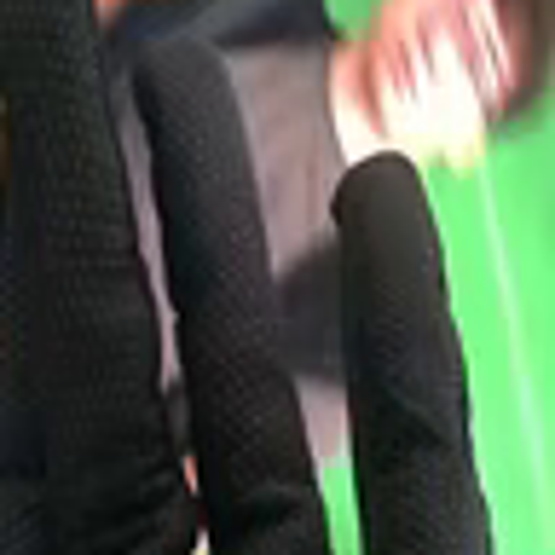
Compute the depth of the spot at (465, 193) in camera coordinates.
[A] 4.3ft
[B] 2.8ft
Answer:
A
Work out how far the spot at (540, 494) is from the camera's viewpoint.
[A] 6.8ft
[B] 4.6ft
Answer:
B
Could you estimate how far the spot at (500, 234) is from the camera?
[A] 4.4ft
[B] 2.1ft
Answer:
A
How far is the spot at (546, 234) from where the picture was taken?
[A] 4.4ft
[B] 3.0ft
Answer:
A
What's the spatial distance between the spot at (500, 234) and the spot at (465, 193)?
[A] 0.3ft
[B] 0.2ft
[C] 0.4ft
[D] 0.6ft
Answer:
A
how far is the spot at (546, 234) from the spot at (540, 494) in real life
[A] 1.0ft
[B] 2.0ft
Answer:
A
